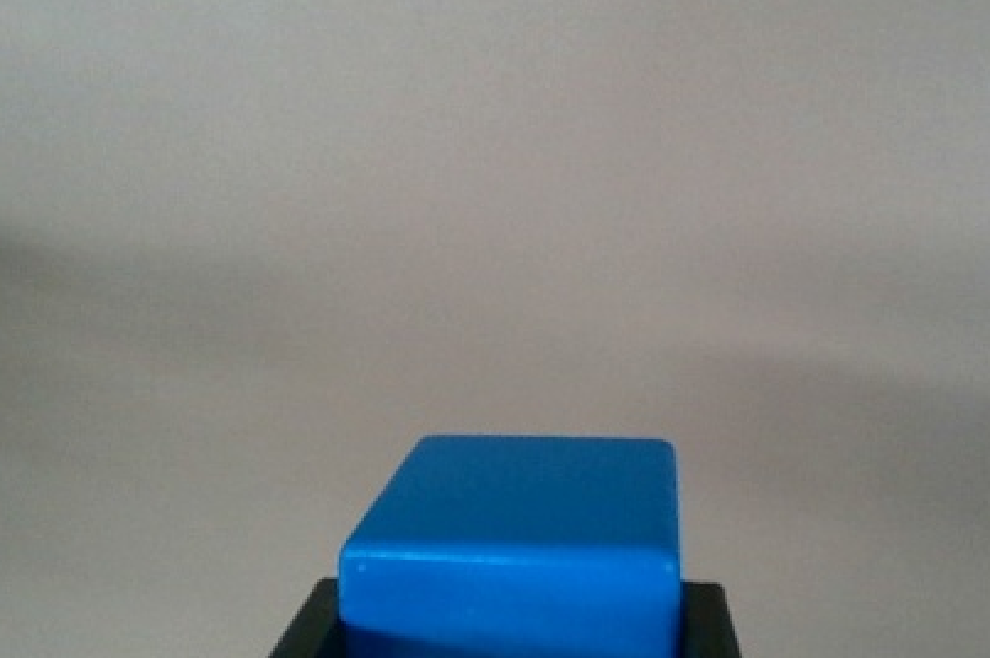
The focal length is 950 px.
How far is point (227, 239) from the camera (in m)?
0.462
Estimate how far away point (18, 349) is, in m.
0.482
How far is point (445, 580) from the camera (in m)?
0.132
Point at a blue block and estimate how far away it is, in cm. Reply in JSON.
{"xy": [509, 573], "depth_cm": 13.1}
